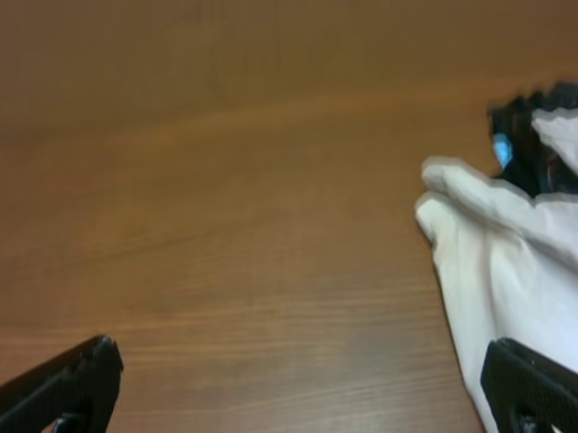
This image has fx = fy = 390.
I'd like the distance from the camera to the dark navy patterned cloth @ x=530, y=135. Approximately 45 cm
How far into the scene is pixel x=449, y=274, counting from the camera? Approximately 35 cm
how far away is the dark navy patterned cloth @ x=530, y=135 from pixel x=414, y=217 Approximately 18 cm
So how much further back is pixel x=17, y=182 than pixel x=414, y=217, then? Approximately 17 cm
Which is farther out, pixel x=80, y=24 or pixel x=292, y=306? Pixel x=80, y=24
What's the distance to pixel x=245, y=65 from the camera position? Approximately 59 cm
